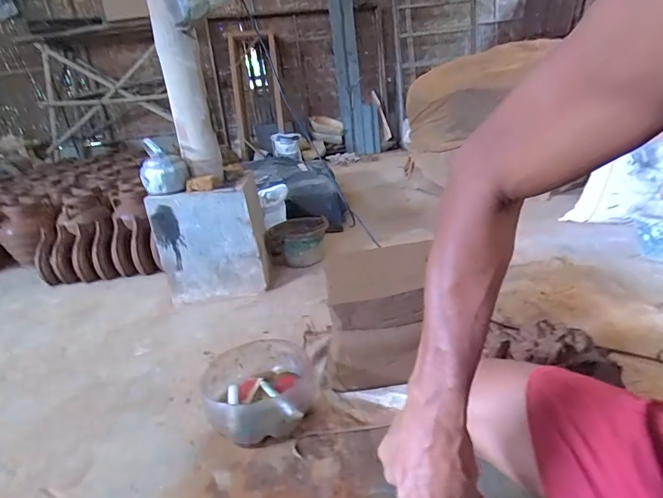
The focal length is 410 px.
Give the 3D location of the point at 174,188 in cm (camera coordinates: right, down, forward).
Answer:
(-53.5, -20.7, 139.6)

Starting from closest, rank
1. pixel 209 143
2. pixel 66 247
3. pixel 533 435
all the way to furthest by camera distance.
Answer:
1. pixel 533 435
2. pixel 209 143
3. pixel 66 247

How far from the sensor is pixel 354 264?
3.476 ft

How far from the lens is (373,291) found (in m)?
0.892

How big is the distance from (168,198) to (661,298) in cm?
154.5

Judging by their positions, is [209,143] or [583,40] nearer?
[583,40]

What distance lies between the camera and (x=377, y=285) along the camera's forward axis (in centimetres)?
91.9

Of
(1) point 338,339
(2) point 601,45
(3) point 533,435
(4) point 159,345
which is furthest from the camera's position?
(4) point 159,345

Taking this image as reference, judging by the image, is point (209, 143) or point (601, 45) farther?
point (209, 143)

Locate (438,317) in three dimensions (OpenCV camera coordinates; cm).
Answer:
(10.5, 6.7, 40.2)

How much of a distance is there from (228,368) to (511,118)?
0.886m

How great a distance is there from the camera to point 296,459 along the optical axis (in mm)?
815

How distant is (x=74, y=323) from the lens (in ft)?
4.922

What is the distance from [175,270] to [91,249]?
575 mm

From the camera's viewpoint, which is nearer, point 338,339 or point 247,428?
point 247,428

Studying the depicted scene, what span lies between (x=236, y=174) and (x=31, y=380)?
0.907 meters

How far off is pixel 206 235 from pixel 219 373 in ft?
1.976

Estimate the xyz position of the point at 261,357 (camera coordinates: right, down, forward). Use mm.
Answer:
(-173, 270, 1022)

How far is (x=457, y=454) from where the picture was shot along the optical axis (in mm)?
390

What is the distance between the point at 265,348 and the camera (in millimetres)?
1018

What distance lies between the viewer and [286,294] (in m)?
1.490

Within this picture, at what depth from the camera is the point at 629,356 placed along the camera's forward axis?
3.147 feet

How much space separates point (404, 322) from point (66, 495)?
757 mm
